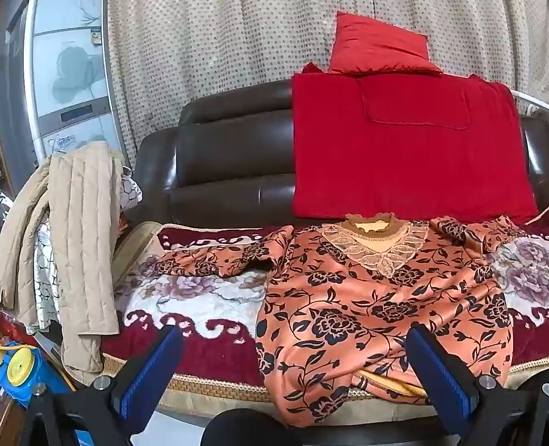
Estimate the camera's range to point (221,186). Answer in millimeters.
904 mm
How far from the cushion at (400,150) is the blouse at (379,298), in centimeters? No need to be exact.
54 cm
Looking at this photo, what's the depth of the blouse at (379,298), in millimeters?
413 mm
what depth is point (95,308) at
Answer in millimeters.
432 mm
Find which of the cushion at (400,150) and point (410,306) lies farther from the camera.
the cushion at (400,150)
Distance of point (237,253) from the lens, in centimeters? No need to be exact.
65 cm
